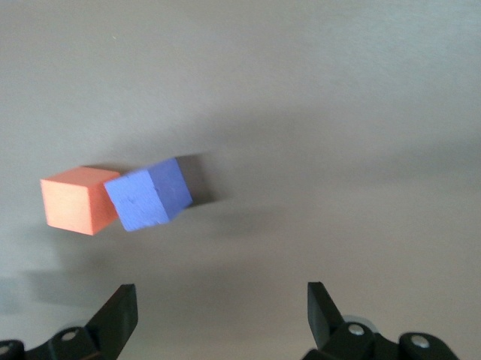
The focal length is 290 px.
From the camera's view, the purple block at [147, 196] is located, with respect to the hand, on the left.
Increasing the gripper's distance from the orange cube at [79, 206] requires a lateral move to the right.
